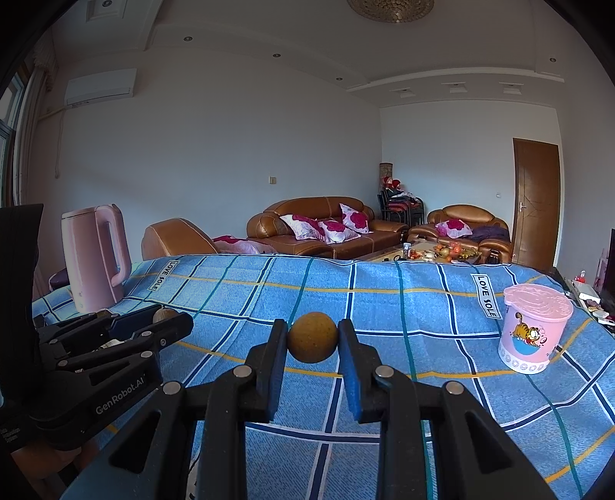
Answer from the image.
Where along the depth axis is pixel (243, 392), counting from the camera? 0.07 metres
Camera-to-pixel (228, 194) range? 2.41 metres
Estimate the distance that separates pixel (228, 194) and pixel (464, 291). 2.52 metres
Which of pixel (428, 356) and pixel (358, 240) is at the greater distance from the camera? pixel (358, 240)
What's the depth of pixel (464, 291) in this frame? 0.32 metres
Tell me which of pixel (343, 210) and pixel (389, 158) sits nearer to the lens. pixel (343, 210)
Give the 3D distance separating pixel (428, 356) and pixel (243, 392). 0.24 metres
